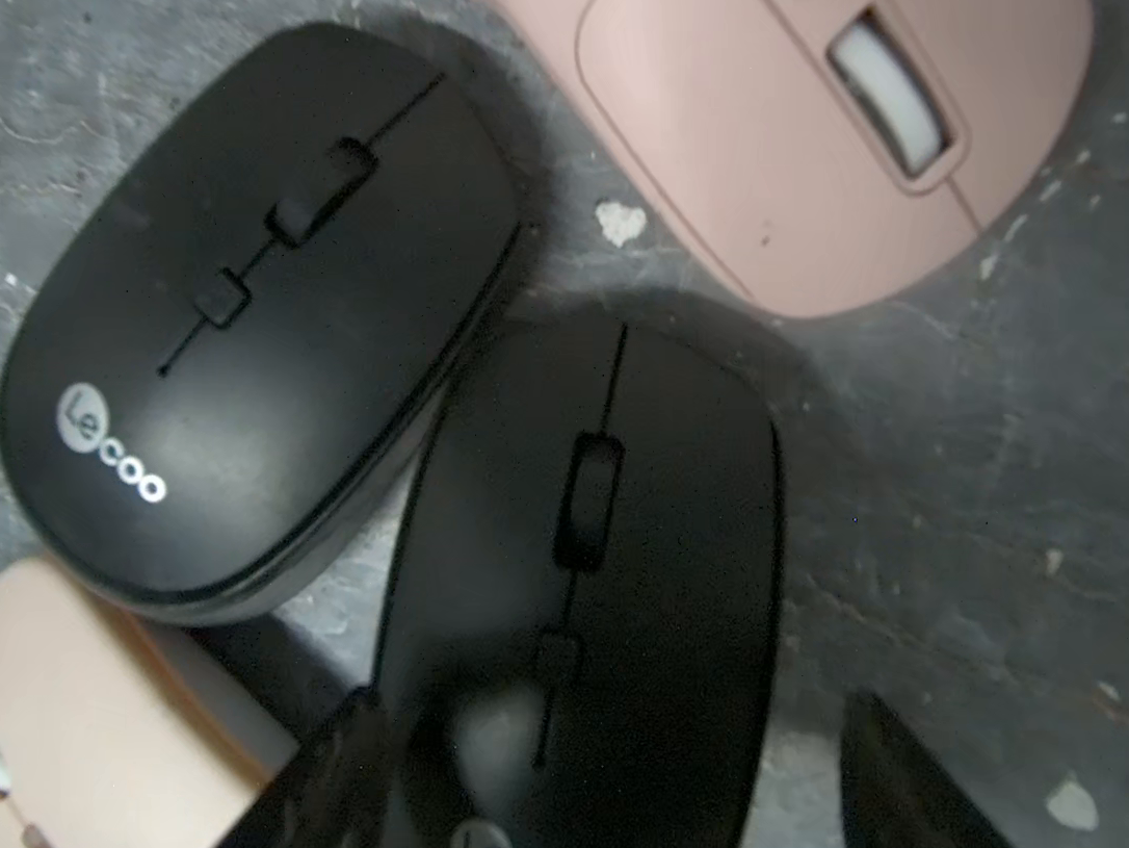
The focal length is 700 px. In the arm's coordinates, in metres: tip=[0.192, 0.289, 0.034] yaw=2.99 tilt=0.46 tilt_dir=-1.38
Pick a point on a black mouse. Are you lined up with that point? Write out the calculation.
Black mouse: at (588, 619)
Going straight down, the gripper lands at: (625, 722)
Gap right in the picture ≈ -0.006 m
Gap up in the picture ≈ 0.012 m
Picture right, in the arm's axes = (cos(yaw), sin(yaw)) = (cos(2.99), sin(2.99)) = (-0.989, 0.151)
Picture up, in the arm's axes = (-sin(yaw), cos(yaw)) = (-0.151, -0.989)
Move = gap right × picture right + gap up × picture up = -0.006 × (-0.989, 0.151) + 0.012 × (-0.151, -0.989) = (0.004, -0.013) m
New position = tip + move = (0.192, 0.289) + (0.004, -0.013) = (0.196, 0.276) m
Distance to move = √(0.004² + (-0.013)²) = 0.014 m
Lined up (within 0.02 m)? 0.014 < 0.02, so yes
